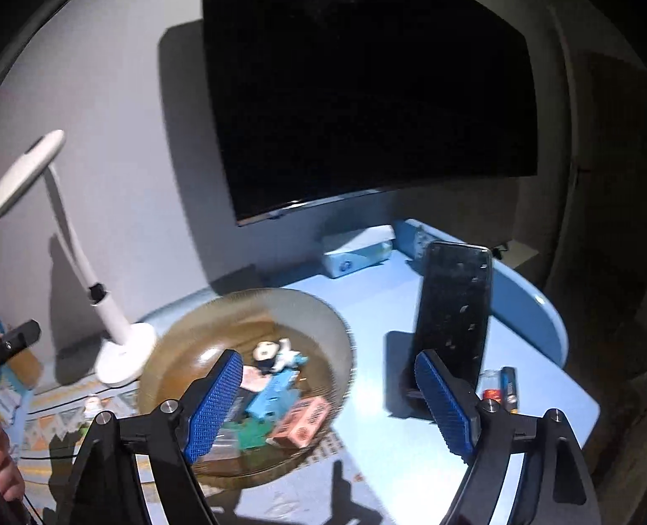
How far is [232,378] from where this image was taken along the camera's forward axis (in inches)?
3.70

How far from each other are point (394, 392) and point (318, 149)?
13.69 inches

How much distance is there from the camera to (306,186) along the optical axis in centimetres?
37.6

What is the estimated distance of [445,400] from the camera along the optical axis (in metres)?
0.073

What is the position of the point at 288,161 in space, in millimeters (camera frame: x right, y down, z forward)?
(-50, -147, 349)

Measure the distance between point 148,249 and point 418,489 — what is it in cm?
54.7

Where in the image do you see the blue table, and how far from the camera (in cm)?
(408, 439), 21.3 cm

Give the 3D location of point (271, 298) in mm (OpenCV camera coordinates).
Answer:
(-77, 51, 367)

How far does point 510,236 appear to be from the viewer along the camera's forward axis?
89.1 centimetres

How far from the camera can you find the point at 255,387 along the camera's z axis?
28.3cm

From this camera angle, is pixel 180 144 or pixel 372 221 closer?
pixel 180 144

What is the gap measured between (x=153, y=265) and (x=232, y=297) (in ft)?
0.680

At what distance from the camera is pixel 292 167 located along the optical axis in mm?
355

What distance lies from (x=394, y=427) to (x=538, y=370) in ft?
0.736

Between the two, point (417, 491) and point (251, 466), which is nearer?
point (417, 491)

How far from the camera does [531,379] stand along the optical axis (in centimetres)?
23.0

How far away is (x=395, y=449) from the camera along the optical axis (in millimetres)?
205

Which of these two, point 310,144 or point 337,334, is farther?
point 310,144
